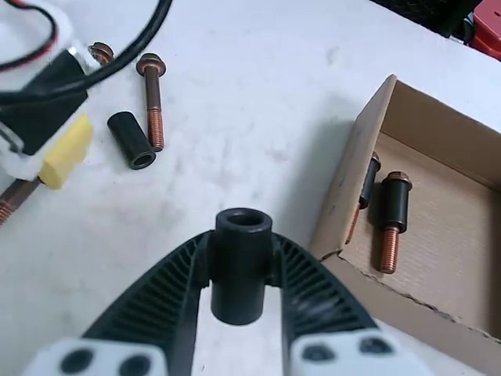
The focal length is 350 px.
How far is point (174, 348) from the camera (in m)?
0.08
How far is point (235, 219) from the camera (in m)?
0.13
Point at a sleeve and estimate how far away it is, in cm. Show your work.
Position in the image: (239, 288)
Edge pixels: (240, 207), (240, 325)
Size in pixels = 325 - 207 = 118 px
Real size: about 4.3 cm
Distance = focal length * real size / size in pixels = 350 * 4.3 / 118 = 12.8 cm
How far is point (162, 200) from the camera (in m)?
0.22
